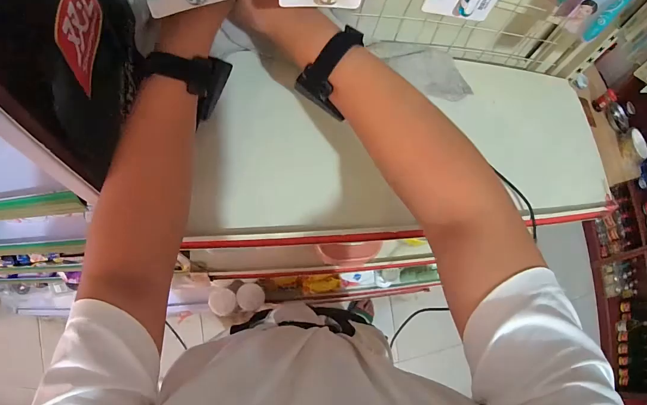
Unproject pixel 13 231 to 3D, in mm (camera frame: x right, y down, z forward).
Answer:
(-575, 58, 502)

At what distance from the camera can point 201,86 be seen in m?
0.328

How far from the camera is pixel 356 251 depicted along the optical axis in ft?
2.251

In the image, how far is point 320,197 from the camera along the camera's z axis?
0.450 metres

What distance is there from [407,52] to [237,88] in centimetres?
27.4

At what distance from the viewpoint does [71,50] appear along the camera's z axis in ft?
0.804

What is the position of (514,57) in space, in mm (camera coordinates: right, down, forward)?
(419, -306, 667)

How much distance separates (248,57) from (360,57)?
0.255 m

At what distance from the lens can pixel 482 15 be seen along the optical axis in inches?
11.26

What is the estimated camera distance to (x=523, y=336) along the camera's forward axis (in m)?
0.217

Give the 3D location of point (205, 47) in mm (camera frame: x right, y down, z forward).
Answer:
(-109, -147, 311)

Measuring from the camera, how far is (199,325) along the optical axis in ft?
4.644

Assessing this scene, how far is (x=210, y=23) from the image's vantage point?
11.92 inches

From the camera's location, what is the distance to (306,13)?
319 mm

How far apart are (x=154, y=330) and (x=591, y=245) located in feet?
7.708
